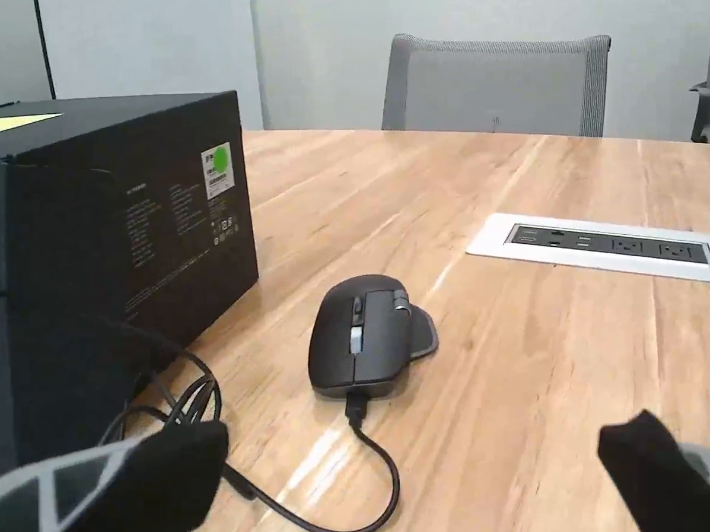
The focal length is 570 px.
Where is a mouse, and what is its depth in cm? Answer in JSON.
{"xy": [373, 333], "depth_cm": 32.8}
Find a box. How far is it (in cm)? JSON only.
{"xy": [99, 210], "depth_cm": 28.2}
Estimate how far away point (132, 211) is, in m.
0.315
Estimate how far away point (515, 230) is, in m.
0.574
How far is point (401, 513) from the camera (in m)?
0.250
